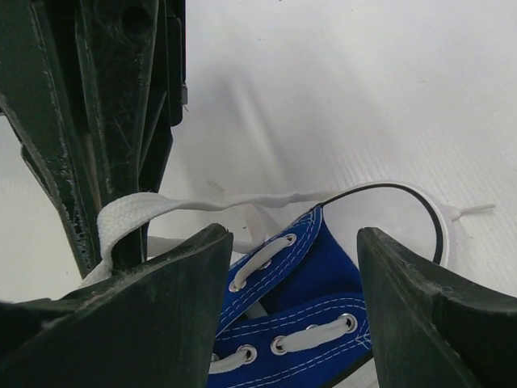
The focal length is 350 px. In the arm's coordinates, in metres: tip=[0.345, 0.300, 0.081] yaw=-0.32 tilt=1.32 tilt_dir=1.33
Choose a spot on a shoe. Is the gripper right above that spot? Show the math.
Shoe: at (293, 335)
Where the gripper would land: (315, 259)
Error right in the image ≈ -0.010 m
Error up in the image ≈ -0.038 m
Image right, in the arm's axes = (cos(yaw), sin(yaw)) = (cos(-0.32), sin(-0.32)) = (0.949, -0.315)
Image up, in the arm's axes = (-sin(yaw), cos(yaw)) = (0.315, 0.949)
Move = error right * image right + error up * image up = -0.010 * (0.949, -0.315) + (-0.038) * (0.315, 0.949) = (-0.021, -0.033) m
Target = tip + move = (0.345, 0.300) + (-0.021, -0.033) = (0.324, 0.267) m
Length of the move = sqrt((-0.021)^2 + (-0.033)^2) = 0.039 m
Lined up (within 0.02 m)? 0.039 >= 0.02, so no
